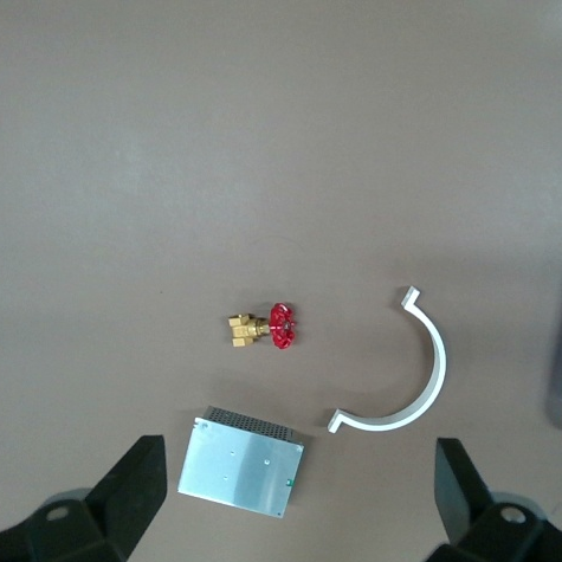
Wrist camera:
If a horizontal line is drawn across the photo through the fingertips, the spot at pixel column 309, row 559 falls below it.
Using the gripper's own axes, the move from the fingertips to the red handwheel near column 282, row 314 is 1.7 inches left, 0.1 inches up and 13.8 inches forward.
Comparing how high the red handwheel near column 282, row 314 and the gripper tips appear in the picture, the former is higher.
